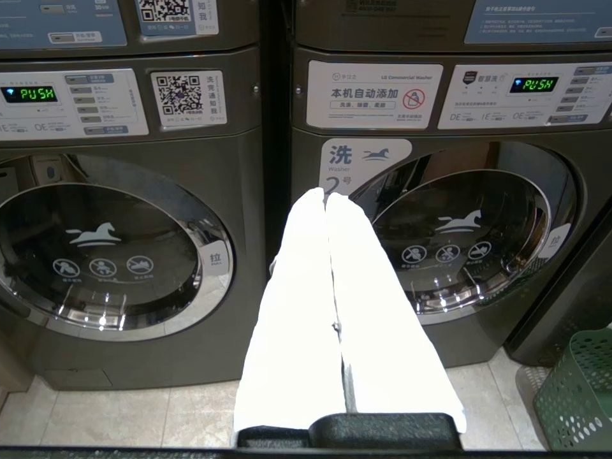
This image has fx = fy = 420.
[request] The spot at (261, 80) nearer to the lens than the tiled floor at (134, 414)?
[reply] Yep.
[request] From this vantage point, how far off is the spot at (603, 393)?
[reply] Approx. 1297 mm.
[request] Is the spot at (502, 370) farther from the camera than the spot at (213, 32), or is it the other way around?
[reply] The spot at (502, 370).
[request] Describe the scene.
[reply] Two dark front-loading laundry machines stand side by side on a tiled floor, with parts of other machines above and beside them. A gripper holding a white cloth is in the foreground. A green perforated basket sits at the right edge.
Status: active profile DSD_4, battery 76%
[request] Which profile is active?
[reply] The active profile is DSD_4.
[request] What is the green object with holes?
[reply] It is a plastic basket.
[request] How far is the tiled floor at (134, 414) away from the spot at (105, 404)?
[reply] Approx. 98 mm.
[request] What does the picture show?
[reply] It shows a gripper with a white cloth in front of a row of dark commercial laundry machines.
